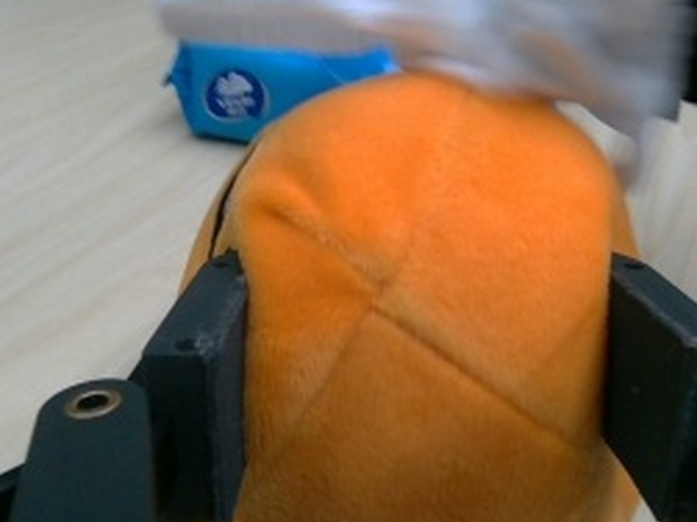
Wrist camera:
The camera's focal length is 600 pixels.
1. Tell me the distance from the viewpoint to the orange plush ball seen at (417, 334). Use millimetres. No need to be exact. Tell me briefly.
Estimated at 79 millimeters.
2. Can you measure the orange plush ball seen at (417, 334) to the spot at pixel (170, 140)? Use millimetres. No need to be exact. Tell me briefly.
Roughly 296 millimeters.
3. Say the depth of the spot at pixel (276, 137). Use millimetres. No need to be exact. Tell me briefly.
96 millimeters, roughly.
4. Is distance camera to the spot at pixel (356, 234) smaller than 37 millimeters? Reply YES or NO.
NO
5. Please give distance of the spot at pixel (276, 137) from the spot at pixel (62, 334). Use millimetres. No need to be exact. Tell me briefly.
~174 millimeters
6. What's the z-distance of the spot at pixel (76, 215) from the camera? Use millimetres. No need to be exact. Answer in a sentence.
It's about 287 millimeters away.
